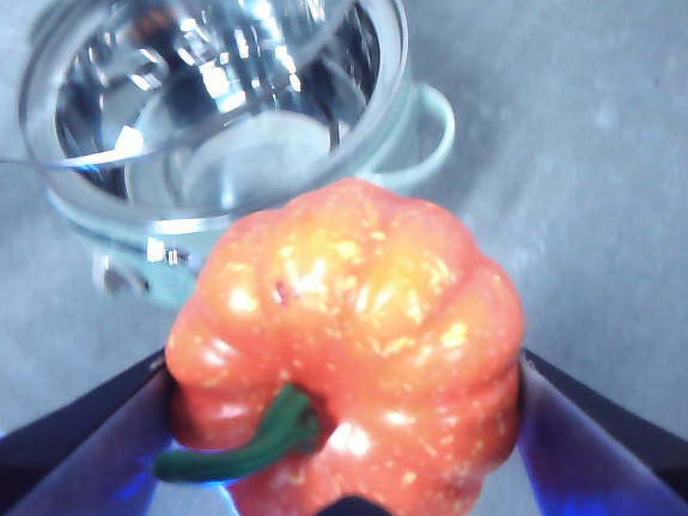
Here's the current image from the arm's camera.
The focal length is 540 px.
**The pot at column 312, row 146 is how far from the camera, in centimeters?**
42.2 cm

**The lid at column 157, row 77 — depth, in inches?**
16.7 in

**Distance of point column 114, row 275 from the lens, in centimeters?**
32.4 cm

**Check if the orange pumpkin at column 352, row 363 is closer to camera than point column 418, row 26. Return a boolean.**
true

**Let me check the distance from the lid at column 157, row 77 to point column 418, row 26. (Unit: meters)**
0.243 m

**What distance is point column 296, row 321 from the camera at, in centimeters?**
9.3 cm

